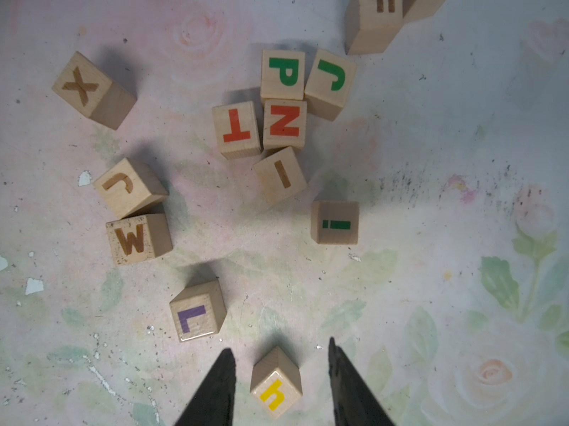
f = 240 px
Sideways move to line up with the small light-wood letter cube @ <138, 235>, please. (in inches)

left 3.8 inches

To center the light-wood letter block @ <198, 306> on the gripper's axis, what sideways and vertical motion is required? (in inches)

left 2.2 inches, down 1.7 inches

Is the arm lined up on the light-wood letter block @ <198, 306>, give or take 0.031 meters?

no

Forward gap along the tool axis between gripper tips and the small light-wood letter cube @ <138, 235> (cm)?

8.3 centimeters

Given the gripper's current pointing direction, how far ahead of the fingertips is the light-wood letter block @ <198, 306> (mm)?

66 millimeters

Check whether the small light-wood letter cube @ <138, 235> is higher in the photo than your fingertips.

yes

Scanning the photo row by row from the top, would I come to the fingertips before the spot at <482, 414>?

yes

